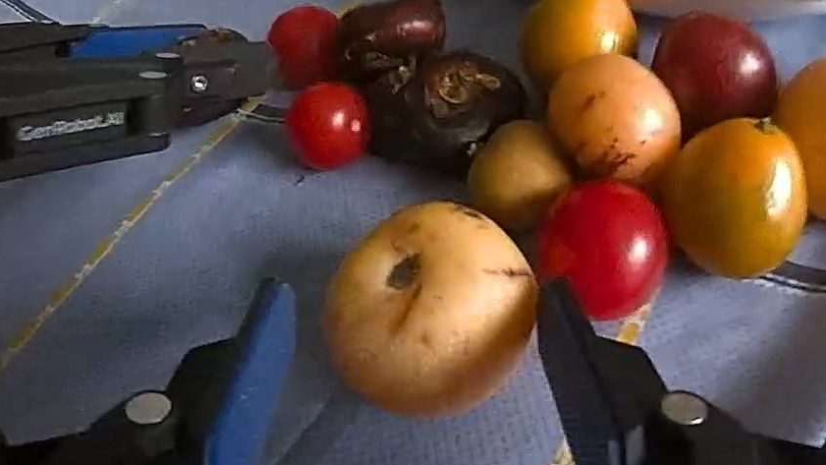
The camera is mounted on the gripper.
Q1. Suppose the cherry tomato located at <605, 235> gets flicked horizontally so it crosses the whole picture before leaving. Does it go right or left?
Options: right | left
A1. left

Q2. If the cherry tomato located at <605, 235> were nudged slightly to the left from the camera's view, would the cherry tomato located at <605, 235> and the tan fruit located at <430, 306> end up further apart or closer together?
Options: further apart | closer together
A2. closer together

